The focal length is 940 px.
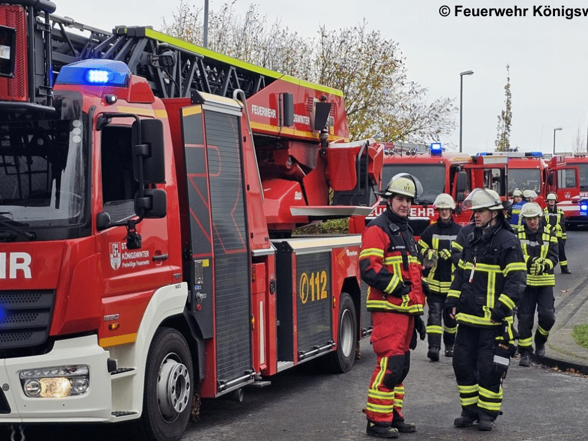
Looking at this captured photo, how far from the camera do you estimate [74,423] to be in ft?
19.5

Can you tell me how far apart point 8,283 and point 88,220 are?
621 mm

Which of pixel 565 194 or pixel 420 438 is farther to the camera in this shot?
pixel 565 194

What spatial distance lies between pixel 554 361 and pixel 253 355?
412 cm

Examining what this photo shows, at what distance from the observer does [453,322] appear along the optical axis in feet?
36.1

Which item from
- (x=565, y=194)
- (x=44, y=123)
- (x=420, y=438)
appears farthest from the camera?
(x=565, y=194)

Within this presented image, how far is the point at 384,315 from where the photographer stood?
730cm

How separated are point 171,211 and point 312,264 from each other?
2.52 m

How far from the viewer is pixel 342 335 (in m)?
10.0

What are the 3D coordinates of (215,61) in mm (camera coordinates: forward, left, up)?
(9005, 748, 1524)

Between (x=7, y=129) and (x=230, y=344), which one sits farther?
(x=230, y=344)

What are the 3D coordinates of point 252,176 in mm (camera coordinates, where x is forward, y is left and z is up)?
(8245, 362, 382)

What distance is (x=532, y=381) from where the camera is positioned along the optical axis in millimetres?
9640

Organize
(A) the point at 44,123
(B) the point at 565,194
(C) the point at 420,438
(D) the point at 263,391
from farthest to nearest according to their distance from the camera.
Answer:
(B) the point at 565,194 > (D) the point at 263,391 > (C) the point at 420,438 > (A) the point at 44,123

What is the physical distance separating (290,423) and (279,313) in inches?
49.3

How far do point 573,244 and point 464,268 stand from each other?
916 inches

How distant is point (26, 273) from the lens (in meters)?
5.76

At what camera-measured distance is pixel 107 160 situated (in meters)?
6.22

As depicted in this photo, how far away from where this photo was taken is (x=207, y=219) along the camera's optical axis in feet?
23.9

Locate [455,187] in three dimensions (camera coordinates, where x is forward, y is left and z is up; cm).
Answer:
(1963, -336, 68)

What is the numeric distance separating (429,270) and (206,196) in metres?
4.27

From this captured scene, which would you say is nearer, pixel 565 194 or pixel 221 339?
pixel 221 339

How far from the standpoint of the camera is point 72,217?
5.89 meters
